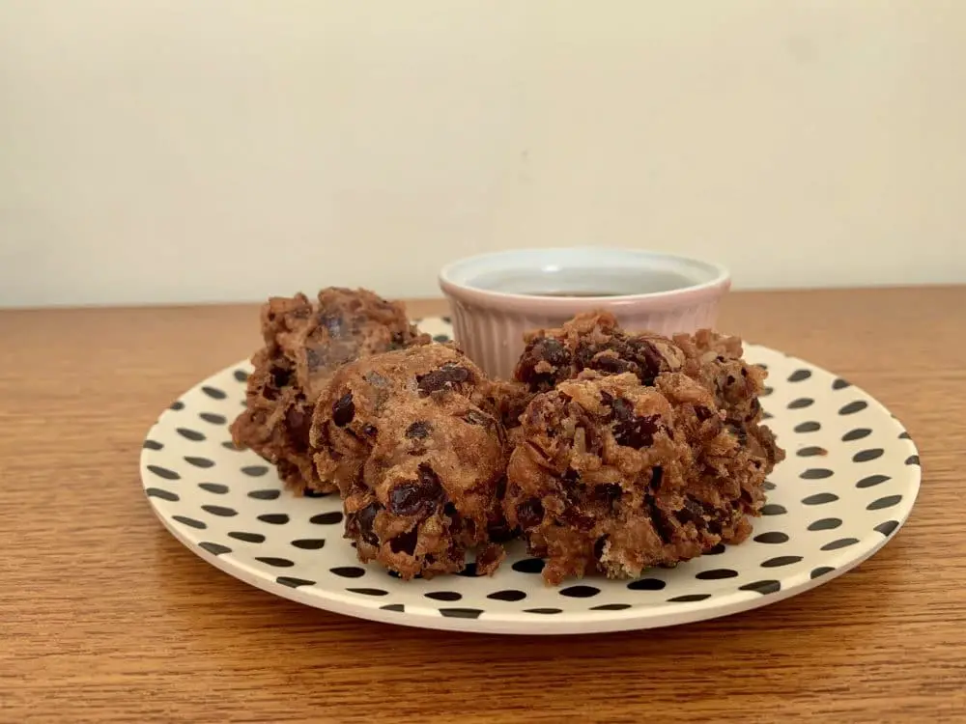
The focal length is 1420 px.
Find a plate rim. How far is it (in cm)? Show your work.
Position in the image: (562, 618)
Edge pixels: (174, 537), (898, 531)
Size in pixels = √((898 − 174)² + (537 − 531)²) = 724 px
Actual size ≈ 17.0 cm
Depth = focal length × actual size ÷ size in pixels = 1420 × 17.0 ÷ 724 = 33.3 cm
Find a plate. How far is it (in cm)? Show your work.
Position in the image: (326, 572)
Edge pixels: (170, 526), (912, 503)
Size in pixels = √((912 − 170)² + (526 − 503)²) = 742 px
Actual size ≈ 20.3 cm
Depth = focal length × actual size ÷ size in pixels = 1420 × 20.3 ÷ 742 = 38.8 cm
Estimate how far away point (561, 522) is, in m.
0.360
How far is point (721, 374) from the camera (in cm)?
39.2
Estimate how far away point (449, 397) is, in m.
0.382
